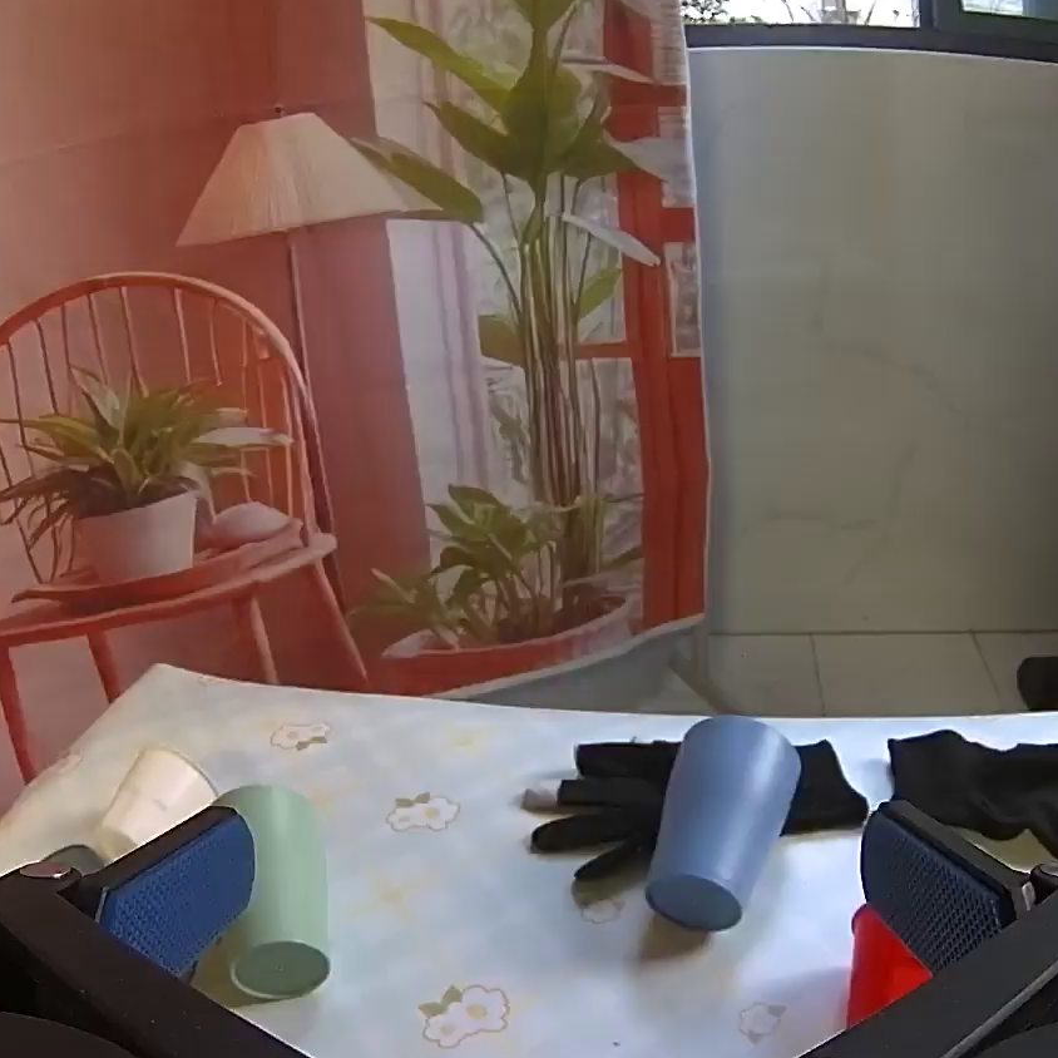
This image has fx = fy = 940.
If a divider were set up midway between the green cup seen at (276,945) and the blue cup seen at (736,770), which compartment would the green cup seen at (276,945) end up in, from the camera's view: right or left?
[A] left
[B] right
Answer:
[A] left
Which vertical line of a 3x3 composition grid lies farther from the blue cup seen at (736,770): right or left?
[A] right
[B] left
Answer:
[B] left
